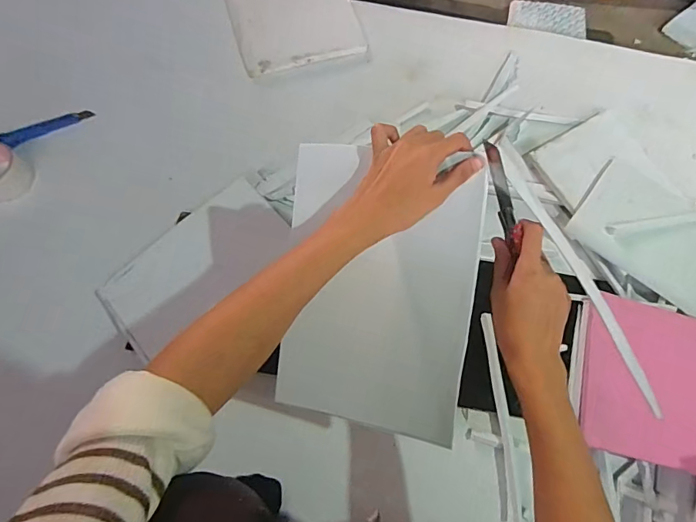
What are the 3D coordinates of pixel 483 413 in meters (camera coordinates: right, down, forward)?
(0.192, 0.215, 0.606)

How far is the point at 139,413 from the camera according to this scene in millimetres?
287

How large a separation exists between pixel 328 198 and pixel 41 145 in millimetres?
658

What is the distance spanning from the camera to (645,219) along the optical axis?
2.143ft

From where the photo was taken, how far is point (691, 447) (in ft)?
1.820

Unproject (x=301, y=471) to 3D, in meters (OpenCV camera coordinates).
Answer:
(-0.061, 0.282, 0.595)

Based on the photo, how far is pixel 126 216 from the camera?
101.4cm

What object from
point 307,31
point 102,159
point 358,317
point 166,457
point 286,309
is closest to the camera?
point 166,457

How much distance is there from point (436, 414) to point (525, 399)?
0.278 ft

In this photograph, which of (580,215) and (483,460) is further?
(580,215)

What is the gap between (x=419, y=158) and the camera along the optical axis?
368mm

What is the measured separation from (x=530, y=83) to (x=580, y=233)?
1.080ft

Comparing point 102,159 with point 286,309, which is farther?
point 102,159

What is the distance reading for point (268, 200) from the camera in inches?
28.31

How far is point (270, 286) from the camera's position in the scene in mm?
337

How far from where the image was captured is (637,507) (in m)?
0.546

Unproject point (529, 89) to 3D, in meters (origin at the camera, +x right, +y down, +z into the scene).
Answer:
(0.344, -0.324, 0.807)

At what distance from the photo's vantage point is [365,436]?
606 millimetres

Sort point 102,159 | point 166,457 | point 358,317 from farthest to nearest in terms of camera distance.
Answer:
point 102,159 > point 358,317 > point 166,457

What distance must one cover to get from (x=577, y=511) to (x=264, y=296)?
0.288 m

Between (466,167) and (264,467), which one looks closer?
(466,167)

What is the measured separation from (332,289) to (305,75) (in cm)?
54.2

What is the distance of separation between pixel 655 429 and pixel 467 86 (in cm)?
65.1
